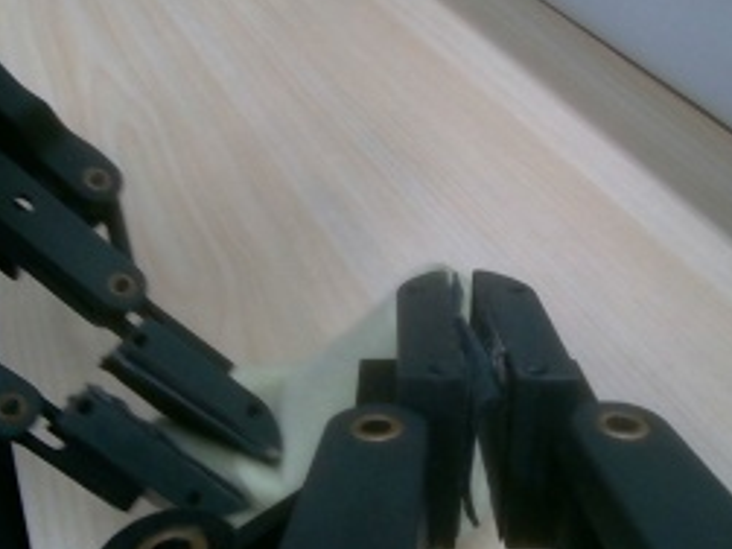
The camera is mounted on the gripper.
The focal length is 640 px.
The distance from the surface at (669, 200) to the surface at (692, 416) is 72mm.
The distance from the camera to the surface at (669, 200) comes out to 193mm.
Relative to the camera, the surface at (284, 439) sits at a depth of 129mm.
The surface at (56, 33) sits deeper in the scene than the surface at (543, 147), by 110mm.
